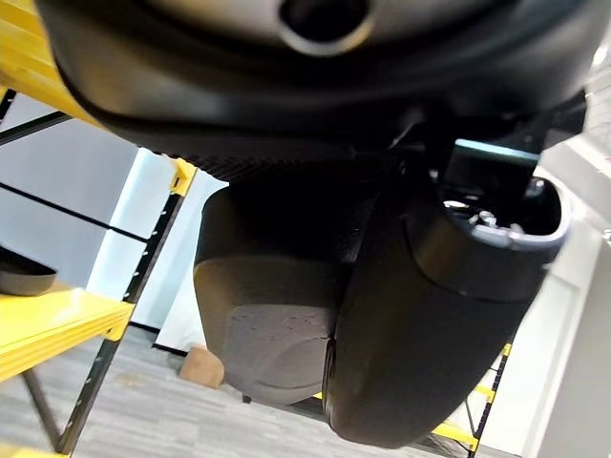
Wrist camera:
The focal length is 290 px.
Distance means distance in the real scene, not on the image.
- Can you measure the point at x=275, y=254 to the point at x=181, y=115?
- The point at x=275, y=254 and the point at x=181, y=115 are 1.6 inches apart.
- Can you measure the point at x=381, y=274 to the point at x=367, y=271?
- The point at x=381, y=274 and the point at x=367, y=271 are 0.2 inches apart.
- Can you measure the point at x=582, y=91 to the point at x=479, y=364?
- The point at x=582, y=91 and the point at x=479, y=364 are 2.4 inches apart.
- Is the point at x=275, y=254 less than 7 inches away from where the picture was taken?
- Yes.
